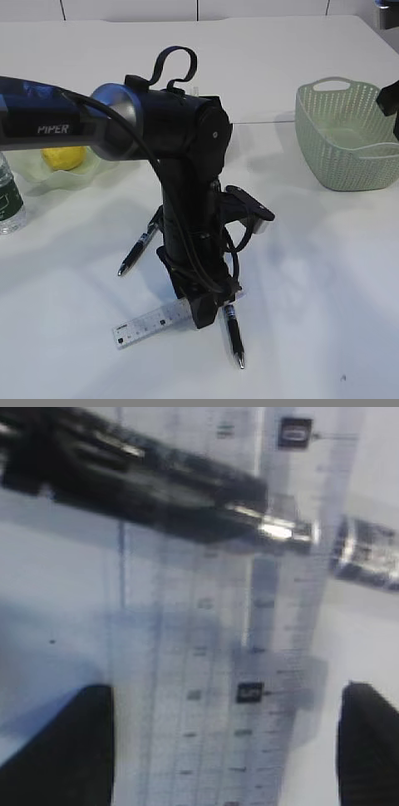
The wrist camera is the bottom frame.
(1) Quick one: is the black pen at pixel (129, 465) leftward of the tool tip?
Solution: Yes
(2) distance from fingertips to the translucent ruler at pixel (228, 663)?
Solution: 0.014 metres
